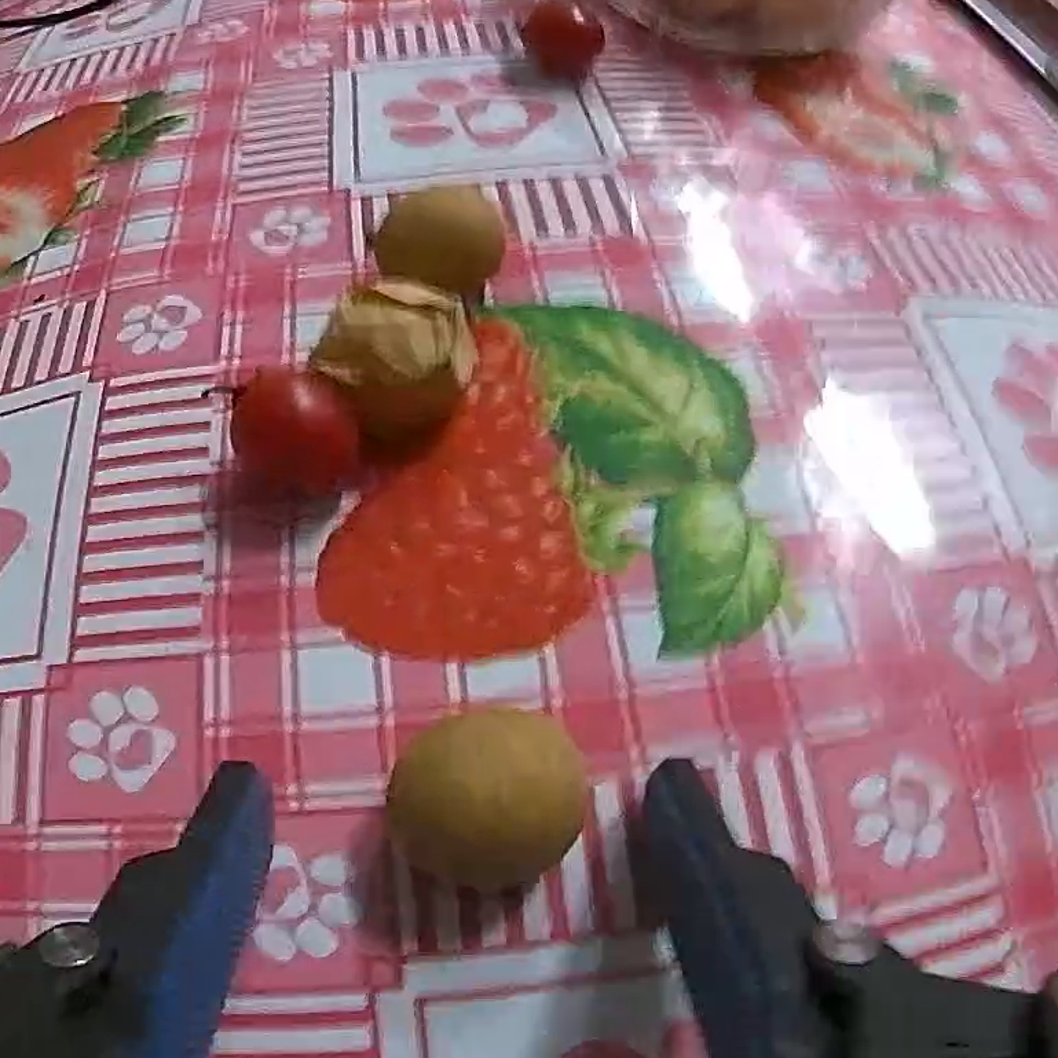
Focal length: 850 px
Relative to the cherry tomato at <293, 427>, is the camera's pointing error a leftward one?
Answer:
no
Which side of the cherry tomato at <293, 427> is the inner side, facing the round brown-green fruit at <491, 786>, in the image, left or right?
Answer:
right
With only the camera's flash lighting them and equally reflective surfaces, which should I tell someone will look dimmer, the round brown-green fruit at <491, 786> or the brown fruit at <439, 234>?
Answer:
the brown fruit
